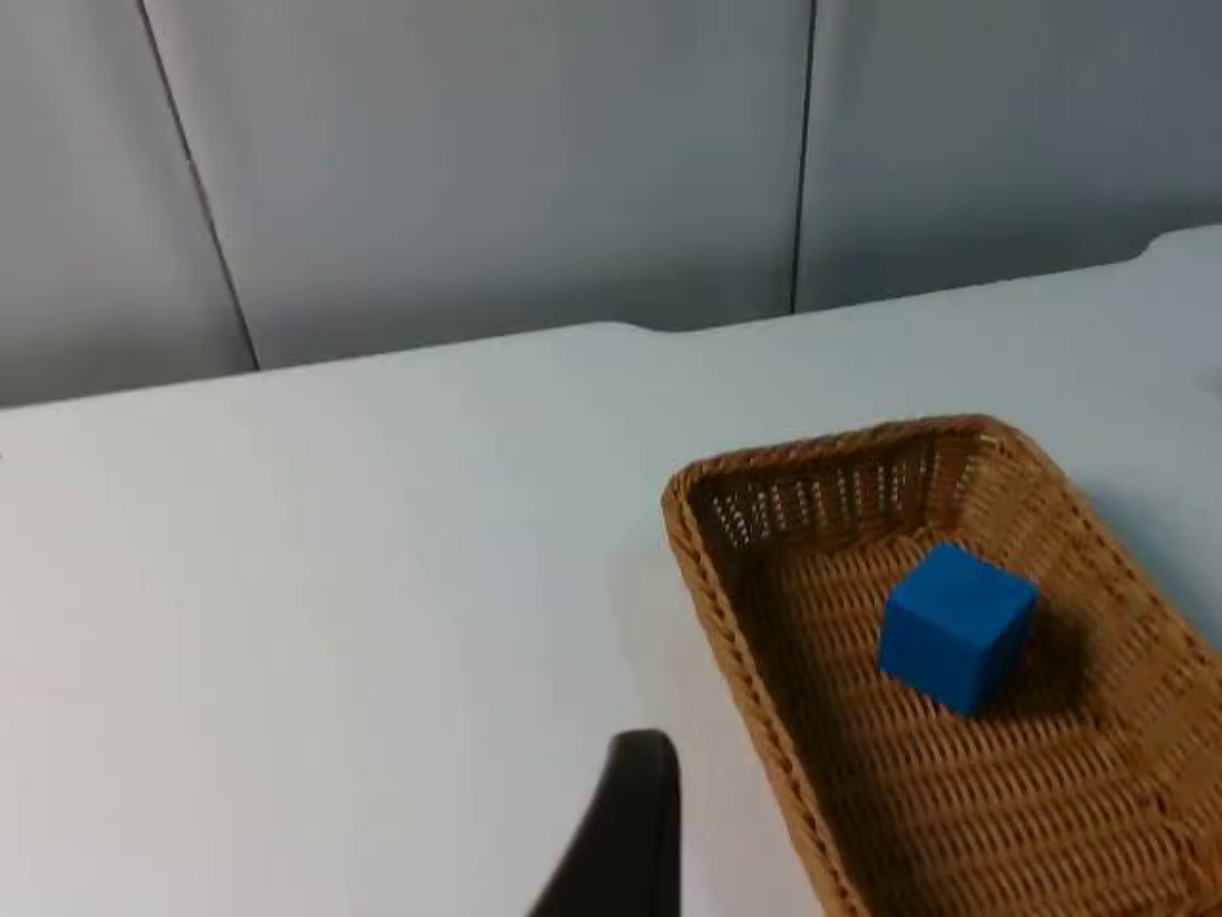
if the fingers only open to 3 centimeters, is the blue cube near [955, 627] too wide for them? Yes or no?

Yes

The blue cube near [955, 627] remains still. In the picture, must the basket near [841, 449] travel down or up to get to it?

Down

Which way should someone move the basket near [841, 449] so it appears centred left-to-right in the photo, with the camera unchanged?

Left

